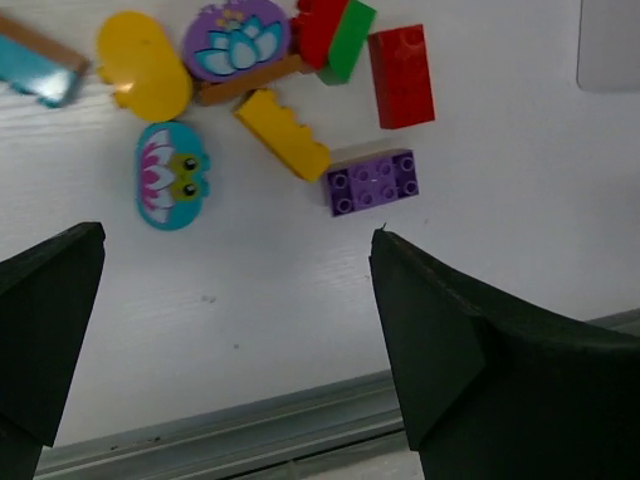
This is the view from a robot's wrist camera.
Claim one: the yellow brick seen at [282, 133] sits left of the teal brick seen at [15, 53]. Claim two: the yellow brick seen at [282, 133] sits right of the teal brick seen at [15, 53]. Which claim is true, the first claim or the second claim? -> the second claim
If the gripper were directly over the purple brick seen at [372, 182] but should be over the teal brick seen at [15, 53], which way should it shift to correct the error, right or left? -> left
